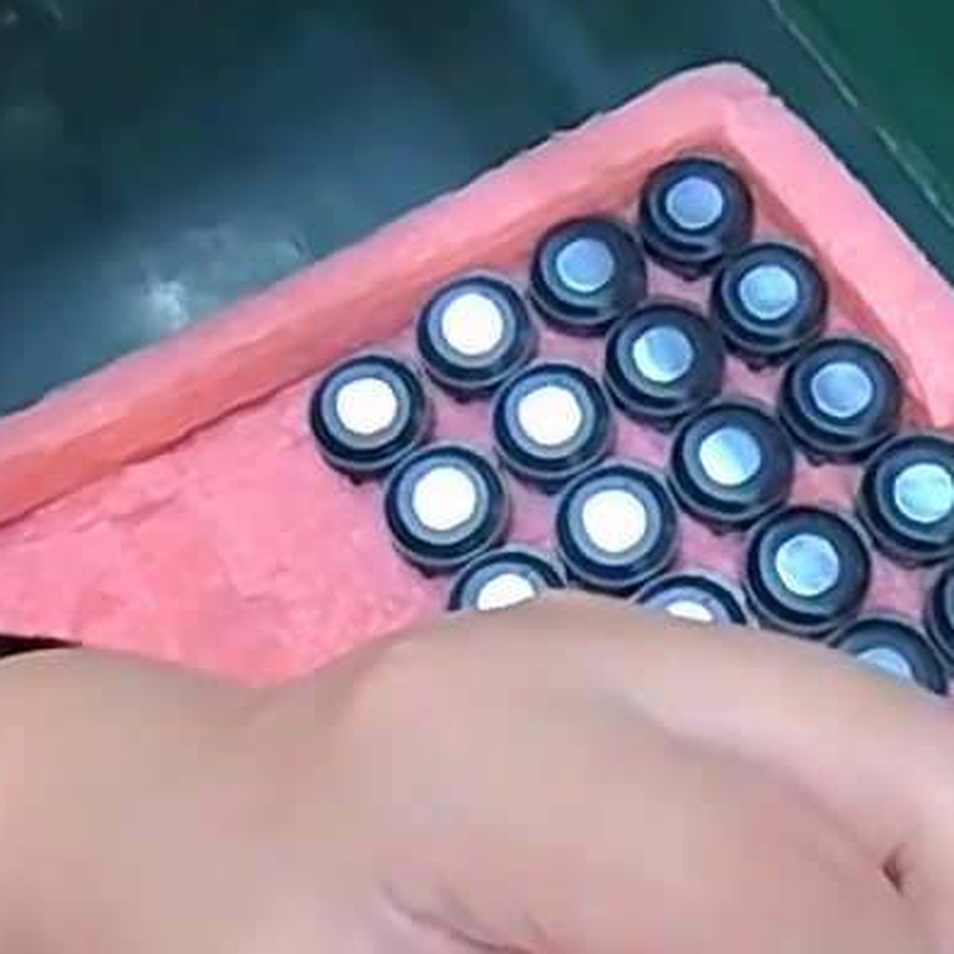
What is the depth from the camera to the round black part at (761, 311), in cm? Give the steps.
Opposite edges: (768, 241), (768, 364)
Physical size across the line of sight ≈ 3.0 cm
Size in the image = 364 − 241 = 123 px
Focal length ≈ 1550 px
Distance from the camera = focal length × physical size / size in the image = 1550 × 3.0 / 123 = 37.8 cm
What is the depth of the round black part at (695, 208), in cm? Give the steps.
Opposite edges: (693, 155), (693, 276)
Physical size across the line of sight ≈ 3.1 cm
Size in the image = 276 − 155 = 121 px
Distance from the camera = focal length × physical size / size in the image = 1550 × 3.1 / 121 = 39.7 cm
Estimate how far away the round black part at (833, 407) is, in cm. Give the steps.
Opposite edges: (840, 337), (840, 461)
Physical size across the line of sight ≈ 2.9 cm
Size in the image = 461 − 337 = 124 px
Distance from the camera = focal length × physical size / size in the image = 1550 × 2.9 / 124 = 36.2 cm
